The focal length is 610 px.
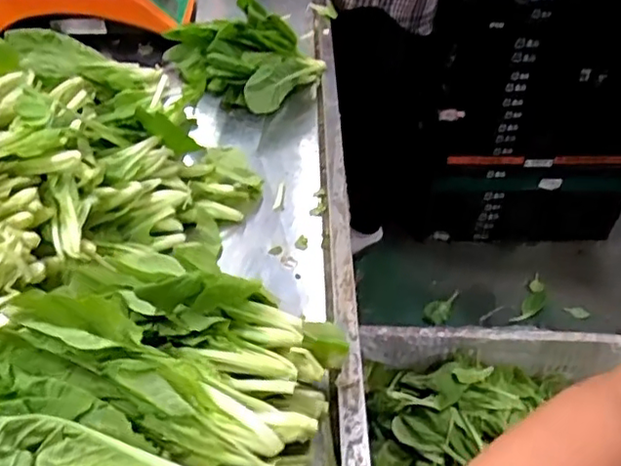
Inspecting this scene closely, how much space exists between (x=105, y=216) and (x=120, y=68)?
0.291m

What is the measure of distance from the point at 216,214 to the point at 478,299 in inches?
43.22

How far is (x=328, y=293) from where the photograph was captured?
558 millimetres

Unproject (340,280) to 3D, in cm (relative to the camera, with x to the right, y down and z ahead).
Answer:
(2.7, 4.2, 55.4)

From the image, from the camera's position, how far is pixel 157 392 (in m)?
0.362

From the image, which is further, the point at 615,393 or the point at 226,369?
the point at 226,369

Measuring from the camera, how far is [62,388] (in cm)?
36.2

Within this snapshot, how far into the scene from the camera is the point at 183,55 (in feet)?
2.779

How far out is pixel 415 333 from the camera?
115.0 cm

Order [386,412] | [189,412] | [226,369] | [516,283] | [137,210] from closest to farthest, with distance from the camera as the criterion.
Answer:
[189,412], [226,369], [137,210], [386,412], [516,283]

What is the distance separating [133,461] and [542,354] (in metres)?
0.971

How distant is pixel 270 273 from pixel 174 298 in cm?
18.1

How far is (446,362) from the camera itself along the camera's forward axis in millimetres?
1176

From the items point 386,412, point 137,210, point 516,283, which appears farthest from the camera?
point 516,283

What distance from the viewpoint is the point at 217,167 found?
64.6cm

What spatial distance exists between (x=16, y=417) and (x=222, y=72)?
0.543 meters

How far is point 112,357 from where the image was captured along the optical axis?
37.8 centimetres

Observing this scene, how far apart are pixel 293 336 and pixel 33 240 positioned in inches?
8.75

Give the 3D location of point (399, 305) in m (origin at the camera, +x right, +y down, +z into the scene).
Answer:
(0.231, 0.185, 1.590)

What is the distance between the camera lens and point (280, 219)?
651 millimetres

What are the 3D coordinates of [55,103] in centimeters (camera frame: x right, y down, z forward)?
(-23.7, -12.1, 57.2)

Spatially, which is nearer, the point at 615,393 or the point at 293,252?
the point at 615,393

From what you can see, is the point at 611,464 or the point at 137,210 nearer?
the point at 611,464
